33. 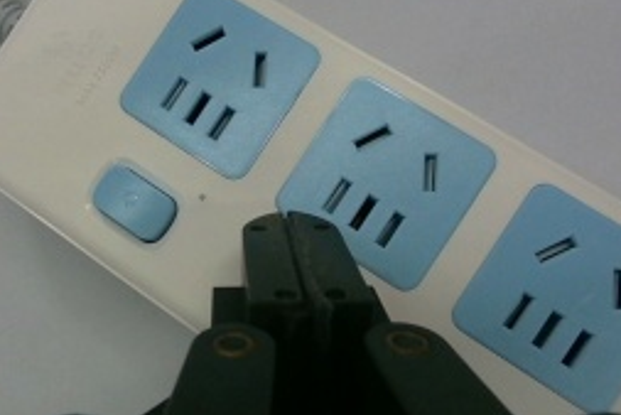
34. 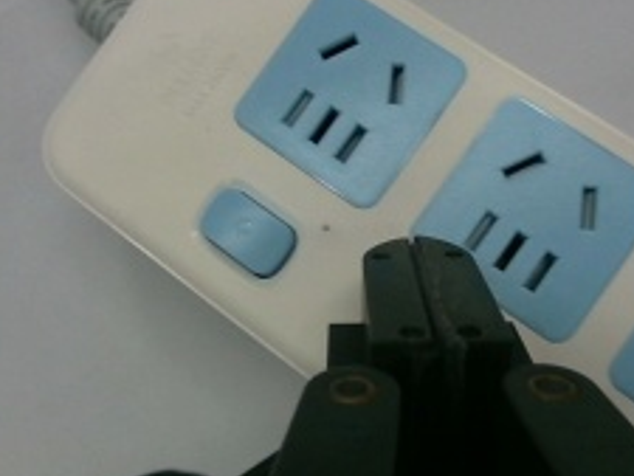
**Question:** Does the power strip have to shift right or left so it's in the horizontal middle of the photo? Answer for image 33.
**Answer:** right

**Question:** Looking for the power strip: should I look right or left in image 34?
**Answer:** right

